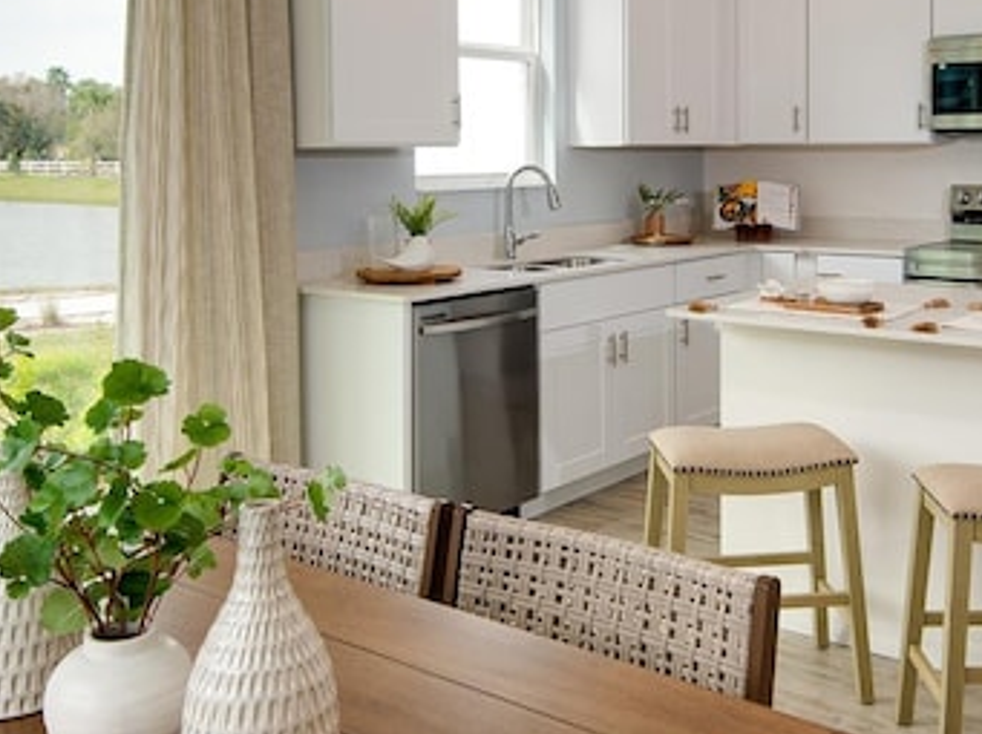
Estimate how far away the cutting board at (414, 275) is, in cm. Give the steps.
Edges: (355, 275), (461, 275)
Physical span ≈ 34.6 cm
Apparent span = 461 - 355 = 106 px
Focal length ≈ 1240 px
Depth = focal length × physical span / apparent span = 1240 × 34.6 / 106 = 404.8 cm
